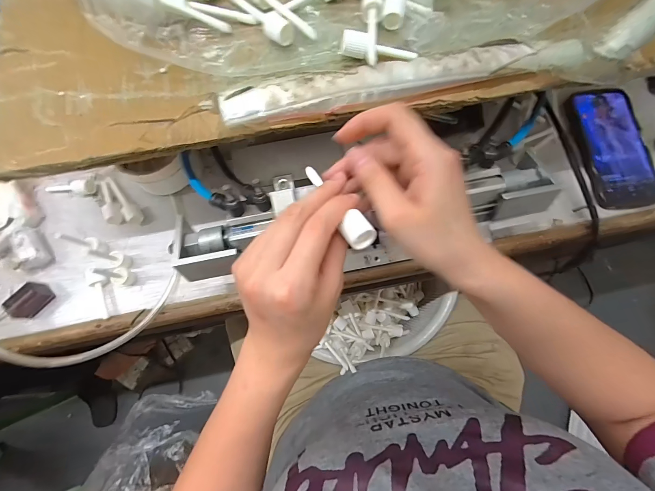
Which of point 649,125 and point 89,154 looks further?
point 649,125

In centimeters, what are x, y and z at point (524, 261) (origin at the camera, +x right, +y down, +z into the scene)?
(42.7, 3.4, 65.9)

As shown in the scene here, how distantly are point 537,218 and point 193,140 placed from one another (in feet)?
1.33

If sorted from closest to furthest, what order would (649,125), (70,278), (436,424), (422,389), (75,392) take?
(436,424) → (422,389) → (70,278) → (649,125) → (75,392)

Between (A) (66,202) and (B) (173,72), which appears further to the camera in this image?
(A) (66,202)

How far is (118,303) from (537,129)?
0.61m

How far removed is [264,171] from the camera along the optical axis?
34.3 centimetres

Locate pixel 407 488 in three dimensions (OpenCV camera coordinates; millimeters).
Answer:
(49, 149, 187)

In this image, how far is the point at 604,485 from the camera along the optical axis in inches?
6.98

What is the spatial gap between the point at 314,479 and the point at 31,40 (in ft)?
1.46

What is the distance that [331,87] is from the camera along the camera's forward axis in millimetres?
245

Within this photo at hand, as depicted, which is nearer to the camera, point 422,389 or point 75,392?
point 422,389

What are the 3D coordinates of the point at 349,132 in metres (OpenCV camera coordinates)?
(0.015, -0.078, 0.208)

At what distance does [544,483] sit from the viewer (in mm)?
180

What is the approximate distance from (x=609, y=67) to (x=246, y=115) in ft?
0.99

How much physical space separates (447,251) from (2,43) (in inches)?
17.03

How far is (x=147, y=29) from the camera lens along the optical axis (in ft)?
0.86

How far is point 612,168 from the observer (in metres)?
0.40

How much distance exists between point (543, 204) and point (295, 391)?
16.01 inches

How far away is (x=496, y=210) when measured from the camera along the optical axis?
313 millimetres

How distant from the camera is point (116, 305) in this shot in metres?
0.38

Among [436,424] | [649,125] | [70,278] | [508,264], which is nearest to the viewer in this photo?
[508,264]

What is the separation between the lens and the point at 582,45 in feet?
0.83
